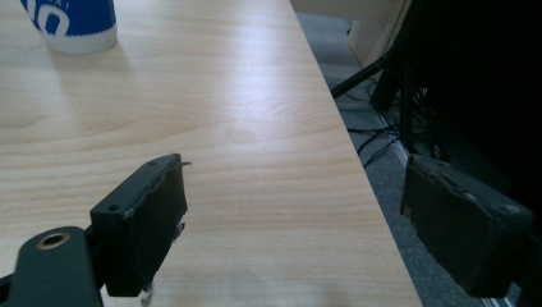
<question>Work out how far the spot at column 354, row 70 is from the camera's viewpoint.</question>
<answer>178.7cm.</answer>
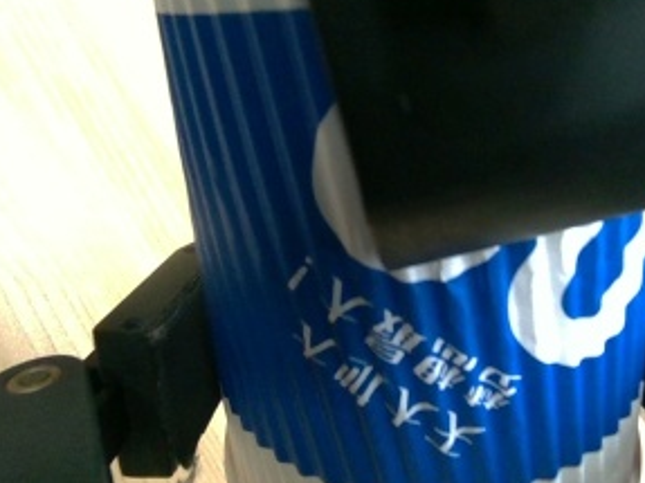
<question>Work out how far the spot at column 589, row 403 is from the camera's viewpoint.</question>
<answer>5.7cm.</answer>
